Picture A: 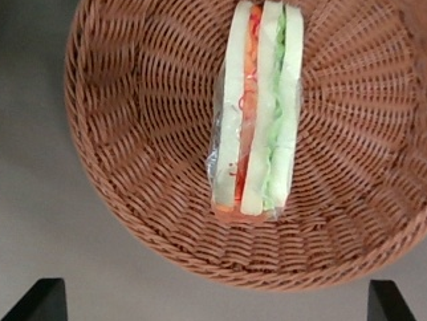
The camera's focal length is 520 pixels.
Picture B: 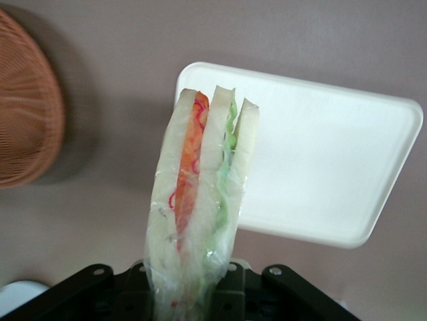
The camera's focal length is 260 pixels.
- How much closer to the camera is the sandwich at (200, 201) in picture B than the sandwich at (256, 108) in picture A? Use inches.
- 8.5 inches.
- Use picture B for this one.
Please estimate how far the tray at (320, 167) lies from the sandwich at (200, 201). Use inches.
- 14.5 inches.
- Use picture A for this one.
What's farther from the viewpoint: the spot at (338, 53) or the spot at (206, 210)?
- The spot at (206, 210).
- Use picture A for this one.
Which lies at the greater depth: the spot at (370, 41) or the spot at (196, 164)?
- The spot at (196, 164).
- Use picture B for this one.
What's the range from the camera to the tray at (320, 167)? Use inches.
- 16.8 inches.
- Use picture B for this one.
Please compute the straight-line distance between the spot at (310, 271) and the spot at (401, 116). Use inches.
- 12.6 inches.
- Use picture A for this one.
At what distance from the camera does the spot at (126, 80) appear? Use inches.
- 16.2 inches.
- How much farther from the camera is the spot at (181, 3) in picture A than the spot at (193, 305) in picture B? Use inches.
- 11.4 inches.
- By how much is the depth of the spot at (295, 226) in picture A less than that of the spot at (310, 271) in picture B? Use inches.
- 3.4 inches.
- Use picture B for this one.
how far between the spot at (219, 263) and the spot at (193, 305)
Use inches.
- 0.7 inches.
